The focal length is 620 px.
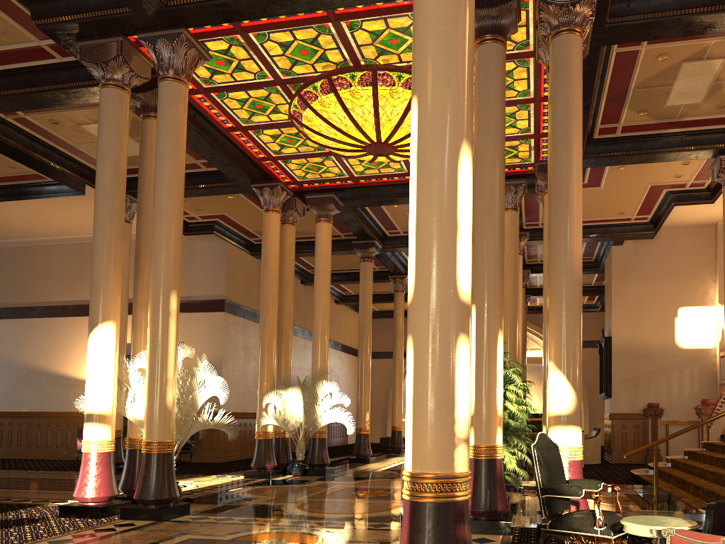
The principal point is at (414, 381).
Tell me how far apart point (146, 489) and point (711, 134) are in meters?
10.5

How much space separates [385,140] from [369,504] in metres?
5.70

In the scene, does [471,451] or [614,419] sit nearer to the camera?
[471,451]

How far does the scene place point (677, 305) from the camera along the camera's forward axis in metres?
16.4

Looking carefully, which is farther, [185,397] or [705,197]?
[705,197]

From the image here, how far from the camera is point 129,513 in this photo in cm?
718

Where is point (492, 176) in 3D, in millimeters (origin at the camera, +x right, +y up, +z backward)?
(853, 2232, -6684)

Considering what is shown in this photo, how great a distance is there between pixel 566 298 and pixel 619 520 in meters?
2.62

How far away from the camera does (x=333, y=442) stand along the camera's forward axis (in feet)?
83.0

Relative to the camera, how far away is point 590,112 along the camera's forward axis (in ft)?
31.3

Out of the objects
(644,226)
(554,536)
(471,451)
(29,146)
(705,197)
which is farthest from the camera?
(644,226)

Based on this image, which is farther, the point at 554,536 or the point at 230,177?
the point at 230,177

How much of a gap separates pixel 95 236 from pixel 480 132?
483cm

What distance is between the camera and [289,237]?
43.4 ft

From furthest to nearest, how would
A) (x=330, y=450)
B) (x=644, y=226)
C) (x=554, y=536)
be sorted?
1. (x=330, y=450)
2. (x=644, y=226)
3. (x=554, y=536)

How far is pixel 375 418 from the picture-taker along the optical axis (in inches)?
1158

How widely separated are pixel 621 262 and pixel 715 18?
981 cm

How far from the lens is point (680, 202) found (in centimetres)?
1356

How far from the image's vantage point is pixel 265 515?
7567 millimetres

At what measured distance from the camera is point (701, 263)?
644 inches

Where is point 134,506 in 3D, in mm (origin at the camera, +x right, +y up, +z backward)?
(-3243, -1478, -7276)

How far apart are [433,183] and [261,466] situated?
9.65 m

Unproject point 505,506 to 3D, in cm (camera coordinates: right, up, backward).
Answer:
(101, -132, -649)
